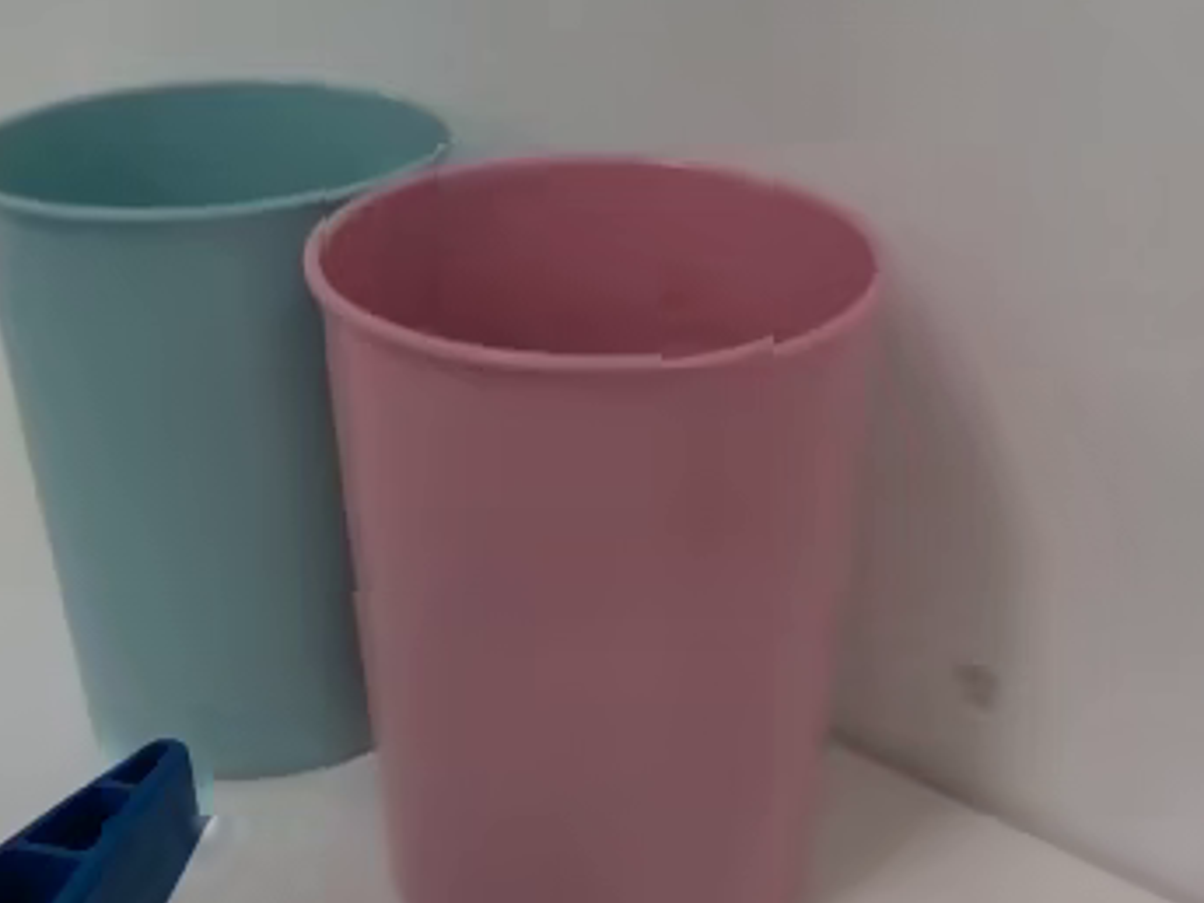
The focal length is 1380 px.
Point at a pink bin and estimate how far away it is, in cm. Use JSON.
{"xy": [596, 495], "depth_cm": 34.2}
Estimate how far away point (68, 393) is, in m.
0.43
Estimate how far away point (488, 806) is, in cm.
39.7
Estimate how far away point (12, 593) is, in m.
0.61
